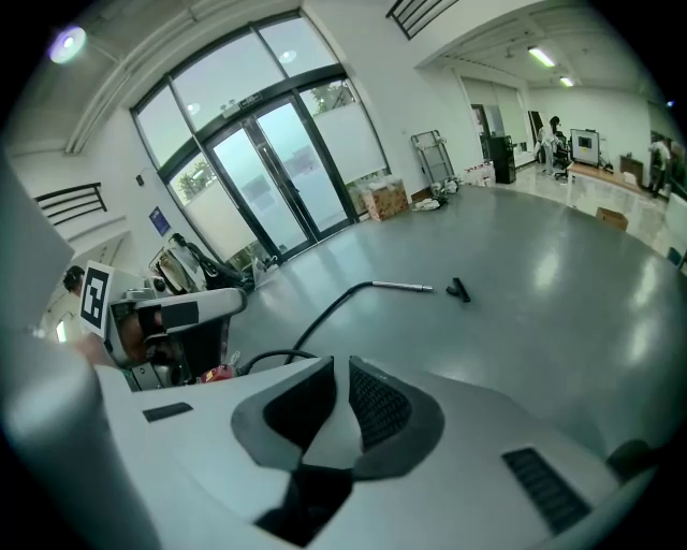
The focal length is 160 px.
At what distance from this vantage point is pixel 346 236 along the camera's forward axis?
250.8 centimetres

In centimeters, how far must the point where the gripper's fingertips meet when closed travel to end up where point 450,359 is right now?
86.8

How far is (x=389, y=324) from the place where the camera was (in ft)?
3.31

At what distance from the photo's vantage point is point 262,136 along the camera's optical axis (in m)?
1.82

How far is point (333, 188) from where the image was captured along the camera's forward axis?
8.080 ft

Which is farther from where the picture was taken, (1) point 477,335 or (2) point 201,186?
(2) point 201,186

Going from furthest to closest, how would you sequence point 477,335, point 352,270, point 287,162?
point 287,162, point 352,270, point 477,335

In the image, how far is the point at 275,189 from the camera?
7.361ft

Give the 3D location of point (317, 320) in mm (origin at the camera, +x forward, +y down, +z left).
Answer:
(1287, 354, 212)

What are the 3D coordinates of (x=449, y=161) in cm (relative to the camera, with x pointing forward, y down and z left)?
(223.8, -205.1, -188.0)

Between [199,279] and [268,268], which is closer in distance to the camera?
[199,279]

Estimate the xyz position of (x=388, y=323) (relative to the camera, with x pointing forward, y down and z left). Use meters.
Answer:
(1.020, 0.305, -0.291)

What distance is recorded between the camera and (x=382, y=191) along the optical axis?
224.4 cm

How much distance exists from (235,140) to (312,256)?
218.0cm

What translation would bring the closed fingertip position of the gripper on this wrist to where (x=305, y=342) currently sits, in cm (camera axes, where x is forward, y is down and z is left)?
(108.0, 44.7, 28.4)

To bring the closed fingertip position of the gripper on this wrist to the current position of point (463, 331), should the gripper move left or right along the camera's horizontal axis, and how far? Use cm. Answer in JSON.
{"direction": "right", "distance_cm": 66.2}

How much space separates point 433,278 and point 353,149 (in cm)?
241.5

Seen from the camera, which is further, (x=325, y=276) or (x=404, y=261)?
(x=325, y=276)

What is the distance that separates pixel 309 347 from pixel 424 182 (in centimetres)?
308.3

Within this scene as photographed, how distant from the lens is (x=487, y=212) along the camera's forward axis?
4.847 feet

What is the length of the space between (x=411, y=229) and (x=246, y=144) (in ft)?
8.73

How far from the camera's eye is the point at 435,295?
1019mm

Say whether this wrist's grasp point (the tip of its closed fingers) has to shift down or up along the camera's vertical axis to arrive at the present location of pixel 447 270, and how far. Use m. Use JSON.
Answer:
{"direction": "up", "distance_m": 0.106}

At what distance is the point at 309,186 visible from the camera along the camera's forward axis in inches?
92.77

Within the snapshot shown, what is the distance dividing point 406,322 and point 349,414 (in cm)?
61.5

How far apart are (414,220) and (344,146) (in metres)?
1.65

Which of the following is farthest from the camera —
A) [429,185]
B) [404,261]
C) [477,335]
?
[429,185]
